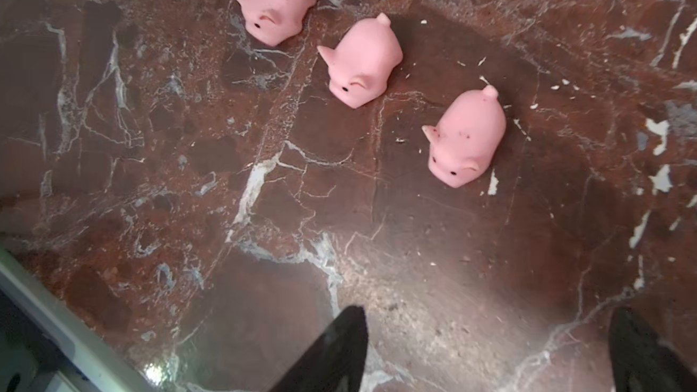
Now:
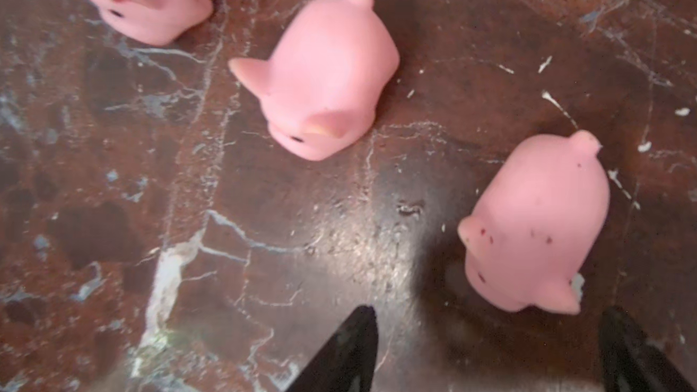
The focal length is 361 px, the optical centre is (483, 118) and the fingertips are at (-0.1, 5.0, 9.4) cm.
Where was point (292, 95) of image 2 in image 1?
[345, 65]
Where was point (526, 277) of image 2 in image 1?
[456, 157]
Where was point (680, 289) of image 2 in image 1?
[551, 186]
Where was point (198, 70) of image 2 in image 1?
[289, 61]
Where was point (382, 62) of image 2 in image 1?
[394, 52]
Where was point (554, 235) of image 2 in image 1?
[470, 134]
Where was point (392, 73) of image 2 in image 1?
[398, 62]
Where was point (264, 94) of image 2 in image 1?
[331, 64]
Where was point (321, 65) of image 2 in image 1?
[362, 50]
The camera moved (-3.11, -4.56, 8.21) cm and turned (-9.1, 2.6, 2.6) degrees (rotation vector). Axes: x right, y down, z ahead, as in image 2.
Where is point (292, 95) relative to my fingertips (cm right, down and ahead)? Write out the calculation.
Match in image 1: (345, 65)
Lens distortion: small
Without the rotation = (345, 65) rotated by (9.1, -2.6, -2.6) degrees = (317, 10)
Parallax in y = 10 − 95 = -85 px
Pixels from centre = 10 − 118 = -108 px
Depth = (focal length × move down − pixels from centre × move ahead) / parallax = (361 × (-4.56) − (-108) × 8.21) / (-85) = (-1646.16 − (-886.68)) / (-85) = -759.48 / (-85) = 8.9 cm
Right of the camera = (x − centre x) × depth / focal length = (292 − 483) × 8.9 / 361 = -4.7 cm
Down from the camera = (y − centre y) × depth / focal length = (95 − 118) × 8.9 / 361 = -0.6 cm
Offset = (right, down, depth) − fingertips = (-4.7, -0.6, 8.9) − (-0.1, 5.0, 9.4) = (-4.6, -5.6, -0.5) cm
Would the fingertips close on that exact spot? no
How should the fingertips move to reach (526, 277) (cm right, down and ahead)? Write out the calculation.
Match in image 1: (456, 157)
Lens distortion: small
Without the rotation = (456, 157) rotated by (9.1, -2.6, -2.6) degrees = (440, 101)
Parallax in y = 101 − 277 = -176 px
Pixels from centre = 101 − 118 = -17 px
Depth = (focal length × move down − pixels from centre × move ahead) / parallax = (361 × (-4.56) − (-17) × 8.21) / (-176) = (-1646.16 − (-139.57)) / (-176) = -1506.59 / (-176) = 8.6 cm
Right of the camera ≈ 1.0 cm
Down from the camera ≈ 3.6 cm
Offset = (right, down, depth) − fingertips = (1.0, 3.6, 8.6) − (-0.1, 5.0, 9.4) = (1.1, -1.4, -0.8) cm
Would the fingertips close on that exact spot? maybe
